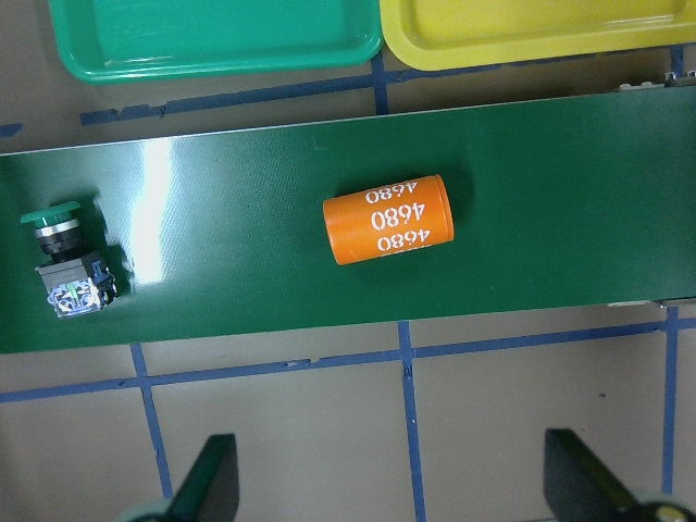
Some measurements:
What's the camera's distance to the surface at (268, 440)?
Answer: 0.483 meters.
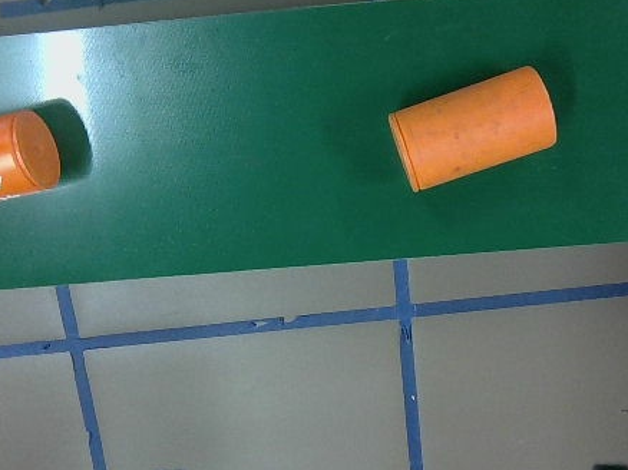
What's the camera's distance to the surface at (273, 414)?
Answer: 0.504 meters.
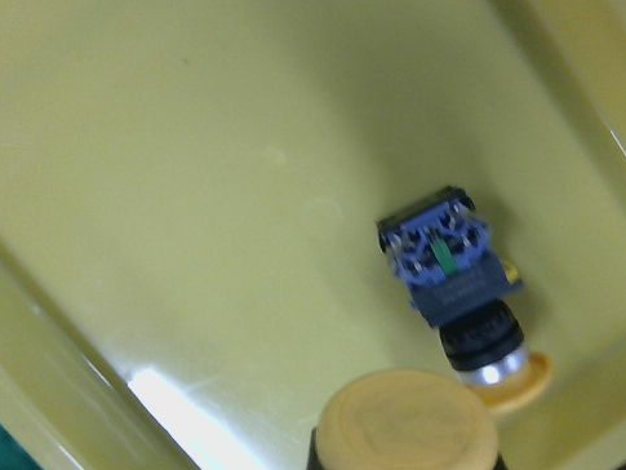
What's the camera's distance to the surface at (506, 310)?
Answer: 0.208 meters.
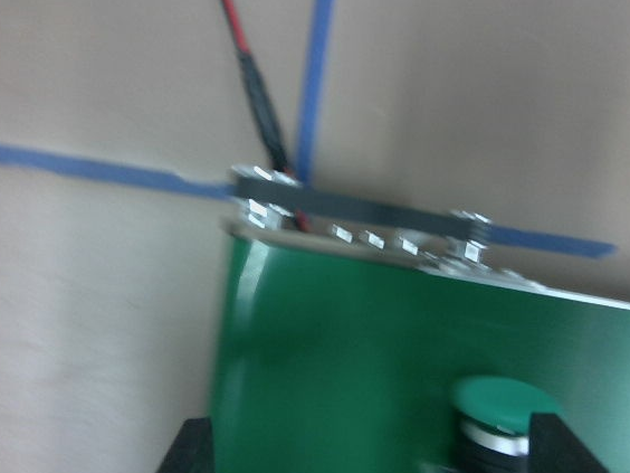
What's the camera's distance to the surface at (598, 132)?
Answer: 0.296 meters.
